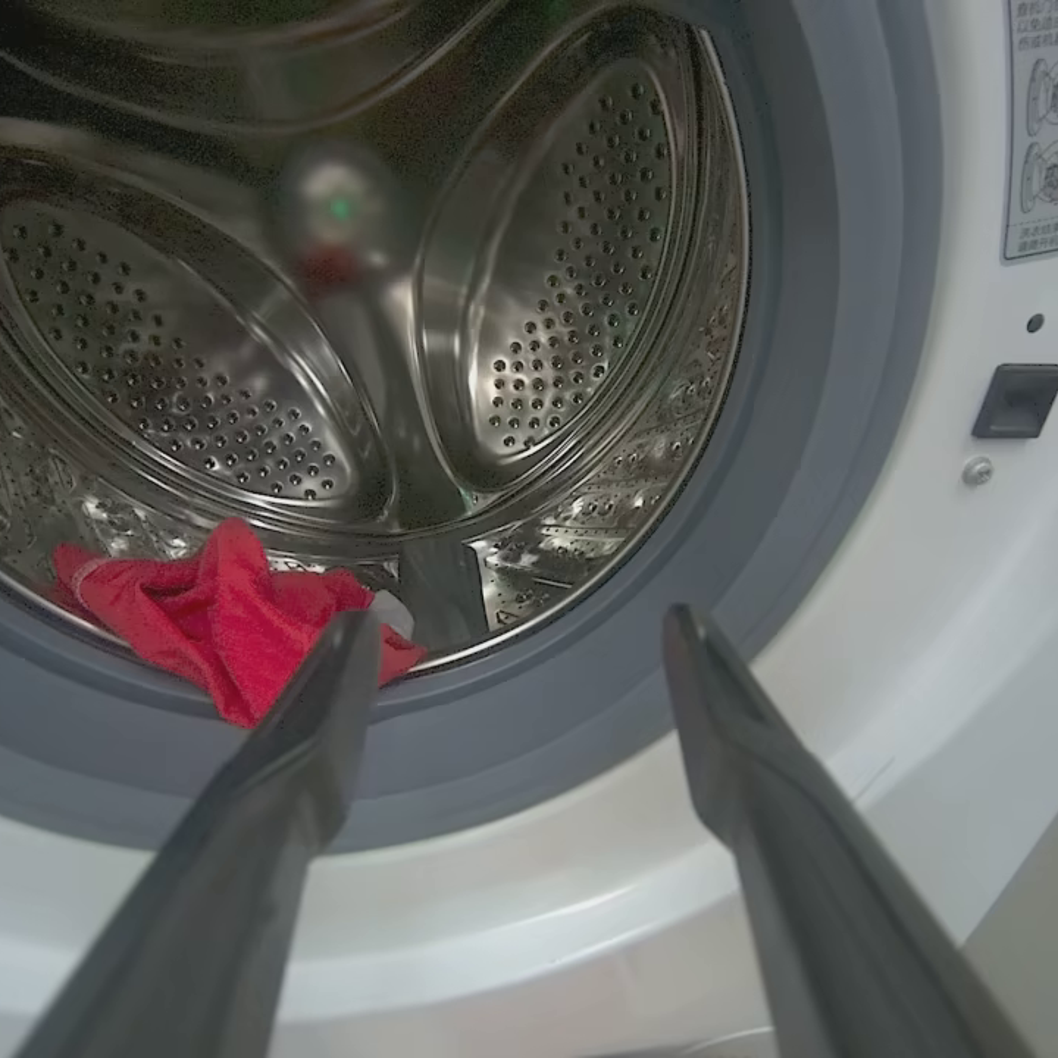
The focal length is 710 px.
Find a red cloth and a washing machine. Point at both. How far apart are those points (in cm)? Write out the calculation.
Red cloth: pixel (221, 619), depth ~ 26.2 cm
Washing machine: pixel (803, 313), depth ~ 18.4 cm
Gap across the image ~ 20.5 cm
Depth gap = 26.2 - 18.4 = 7.8 cm
Straight-line distance = sqrt(gap across the image**2 + depth gap**2) = sqrt(20.5**2 + 7.8**2) = 21.9 cm
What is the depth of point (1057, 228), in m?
0.171
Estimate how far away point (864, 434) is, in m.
0.191
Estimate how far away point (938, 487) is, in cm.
20.7
